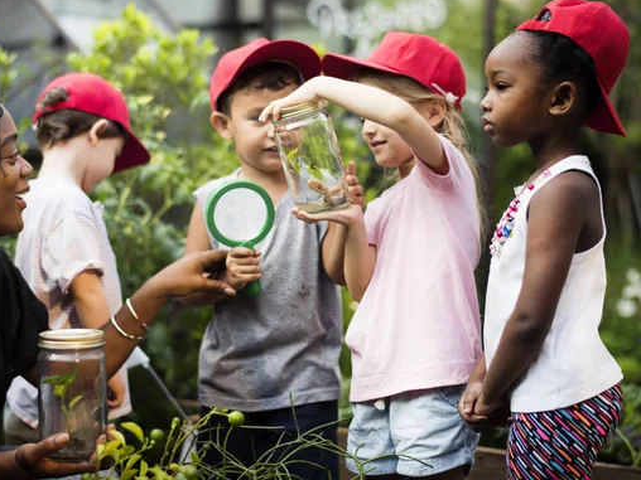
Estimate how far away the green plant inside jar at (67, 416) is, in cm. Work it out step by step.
Edges: (71, 370), (71, 461)
True span ≈ 16.5 cm
Span in pixels = 461 − 370 = 91 px
Focal length ≈ 970 px
Distance from the camera = focal length × true span / span in pixels = 970 × 16.5 / 91 = 175.9 cm
